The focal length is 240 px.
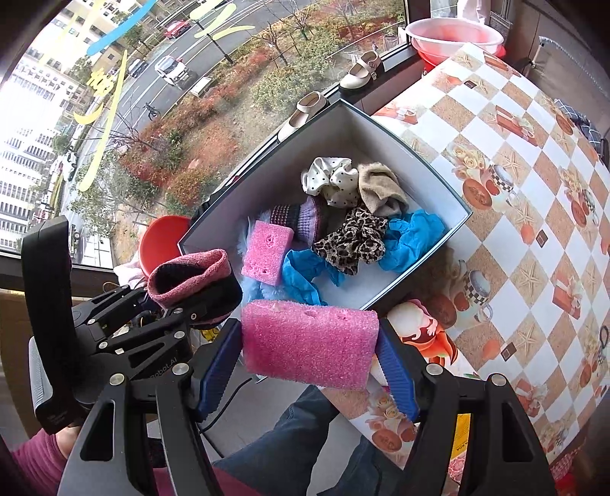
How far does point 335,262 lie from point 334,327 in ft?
0.513

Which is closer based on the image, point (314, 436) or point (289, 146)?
point (289, 146)

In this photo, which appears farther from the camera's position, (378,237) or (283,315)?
(378,237)

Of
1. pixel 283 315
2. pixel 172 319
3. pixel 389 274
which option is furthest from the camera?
pixel 389 274

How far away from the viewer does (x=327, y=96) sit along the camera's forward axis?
0.777 meters

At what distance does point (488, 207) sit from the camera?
0.848 ft

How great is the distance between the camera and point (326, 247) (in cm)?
26.4

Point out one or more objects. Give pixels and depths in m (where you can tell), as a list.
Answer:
- printed carton (423, 336): 0.214 m
- pink sponge (309, 343): 0.105 m
- checked tablecloth (534, 160)

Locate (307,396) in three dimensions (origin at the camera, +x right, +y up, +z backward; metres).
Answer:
(-0.001, -0.384, -0.587)

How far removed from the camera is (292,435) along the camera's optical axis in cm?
35.3

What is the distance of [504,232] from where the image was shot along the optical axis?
24.7 centimetres

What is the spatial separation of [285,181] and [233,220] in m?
0.093

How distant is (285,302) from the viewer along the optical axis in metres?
0.117

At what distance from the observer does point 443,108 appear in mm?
288

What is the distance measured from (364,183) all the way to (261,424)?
113.8 cm

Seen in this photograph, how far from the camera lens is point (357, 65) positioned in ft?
2.195

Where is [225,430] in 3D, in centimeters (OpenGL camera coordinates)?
(-44.1, -91.2, -97.1)

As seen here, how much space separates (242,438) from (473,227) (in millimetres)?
1320
